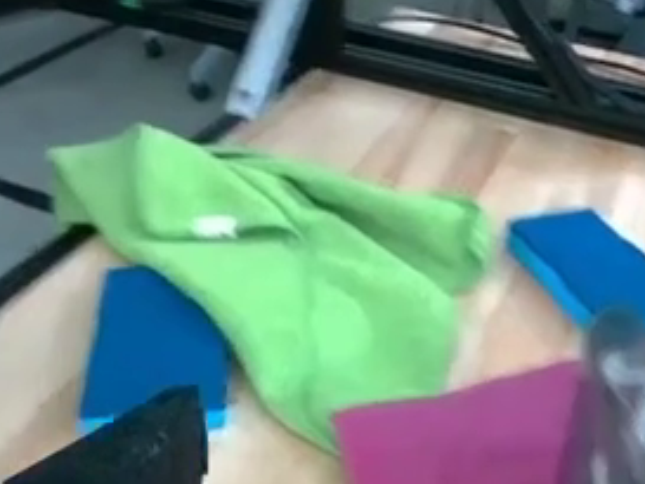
the surface at 15,192 camera range (meters): 2.035
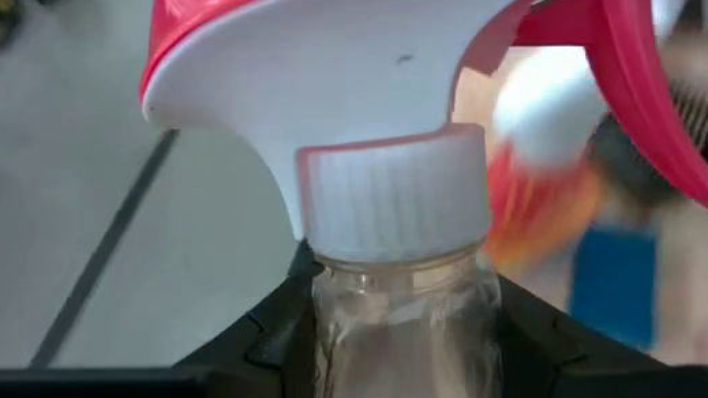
the surface at 626,293 camera range (meters): 0.360
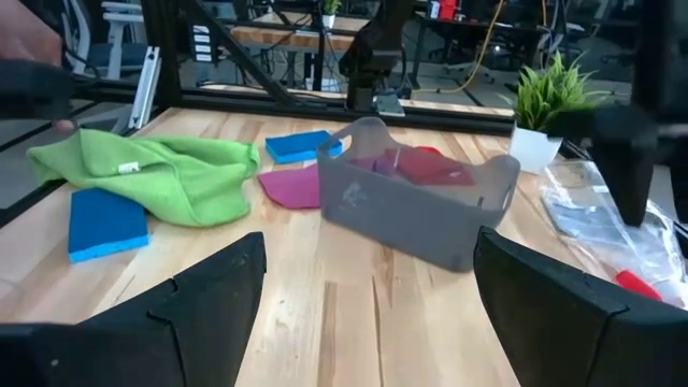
the surface at 99,309 camera range (meters): 0.273
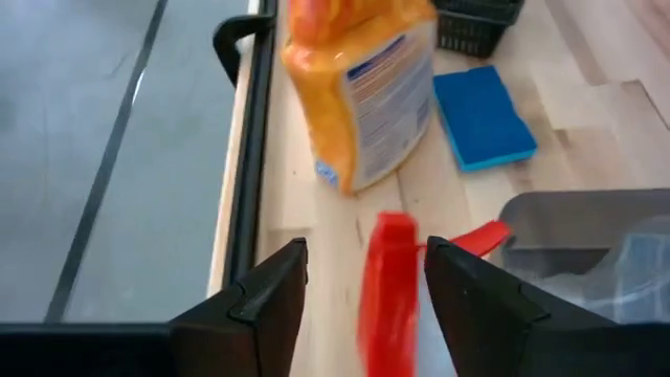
the surface at 258,61 camera range (meters): 0.393
